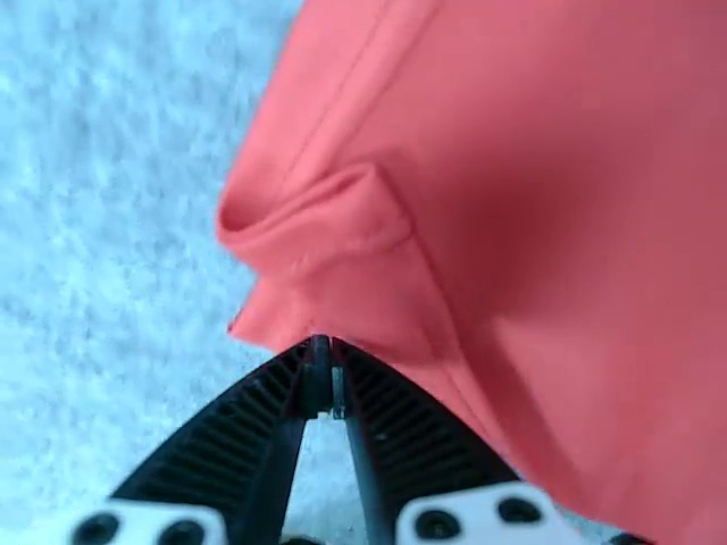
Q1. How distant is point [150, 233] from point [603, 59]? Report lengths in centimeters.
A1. Somewhere around 10.5 cm.

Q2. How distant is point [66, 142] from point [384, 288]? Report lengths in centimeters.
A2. Somewhere around 7.9 cm.

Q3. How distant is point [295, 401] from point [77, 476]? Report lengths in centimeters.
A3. Somewhere around 15.7 cm.

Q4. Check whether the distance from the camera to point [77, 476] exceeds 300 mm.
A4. no

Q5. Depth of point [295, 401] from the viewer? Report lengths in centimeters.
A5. 10.9 cm, roughly.

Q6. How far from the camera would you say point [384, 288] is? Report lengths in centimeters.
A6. Estimated at 12.9 cm.

